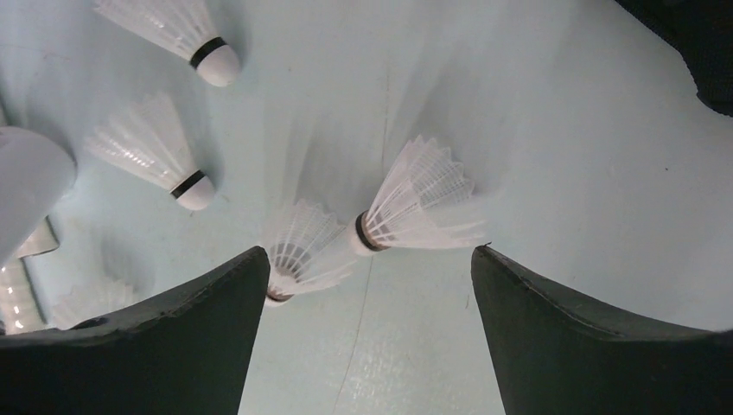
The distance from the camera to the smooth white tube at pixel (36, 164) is 290 mm.
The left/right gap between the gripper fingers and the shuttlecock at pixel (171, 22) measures 115 mm left.
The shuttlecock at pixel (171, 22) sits 215 mm from the camera.
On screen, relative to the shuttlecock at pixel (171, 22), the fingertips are lower.
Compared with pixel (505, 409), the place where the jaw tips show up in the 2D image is higher.
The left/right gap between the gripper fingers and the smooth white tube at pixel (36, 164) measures 262 mm left.
